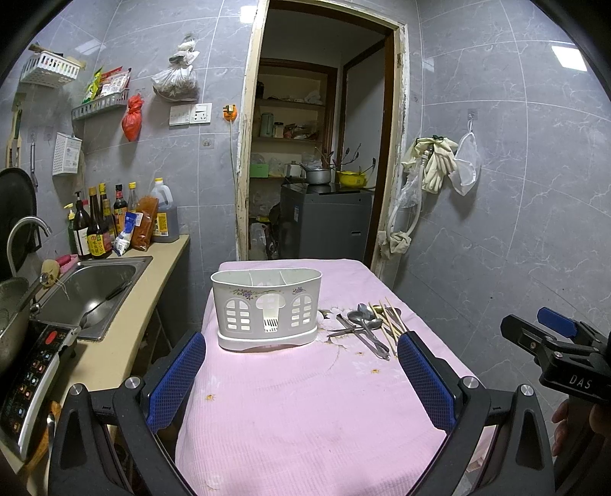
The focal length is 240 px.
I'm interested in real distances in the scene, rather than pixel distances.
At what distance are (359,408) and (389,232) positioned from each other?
2.851 ft

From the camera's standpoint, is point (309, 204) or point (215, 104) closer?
point (215, 104)

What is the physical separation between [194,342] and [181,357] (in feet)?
0.043

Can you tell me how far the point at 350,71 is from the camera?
1.518 m

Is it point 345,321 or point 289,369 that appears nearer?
point 289,369

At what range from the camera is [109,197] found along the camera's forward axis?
28.48 inches

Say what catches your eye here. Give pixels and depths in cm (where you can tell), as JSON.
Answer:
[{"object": "open doorway", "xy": [317, 153], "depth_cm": 209.5}, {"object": "cooker panel", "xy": [34, 378]}, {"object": "white utensil holder", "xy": [266, 309], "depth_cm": 37.4}, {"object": "pink-covered table", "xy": [306, 401], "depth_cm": 30.7}, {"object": "bag", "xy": [467, 166], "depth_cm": 64.5}, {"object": "steel sink", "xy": [88, 290]}]

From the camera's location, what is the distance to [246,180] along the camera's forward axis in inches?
35.31

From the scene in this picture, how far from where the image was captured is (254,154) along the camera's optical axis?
200.0cm

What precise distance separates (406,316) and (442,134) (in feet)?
2.826

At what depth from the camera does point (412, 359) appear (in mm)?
86

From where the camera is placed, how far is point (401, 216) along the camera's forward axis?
1.096 meters

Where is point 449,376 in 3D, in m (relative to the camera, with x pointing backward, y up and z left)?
(-0.066, -0.040, -0.054)

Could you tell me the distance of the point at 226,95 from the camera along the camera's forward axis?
27.78 inches

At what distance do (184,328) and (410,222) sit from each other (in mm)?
1260

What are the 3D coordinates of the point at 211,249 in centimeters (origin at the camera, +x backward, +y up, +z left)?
(-96.4, 7.1, 39.0)

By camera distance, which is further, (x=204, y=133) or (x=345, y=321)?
(x=204, y=133)

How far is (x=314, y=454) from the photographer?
225 millimetres
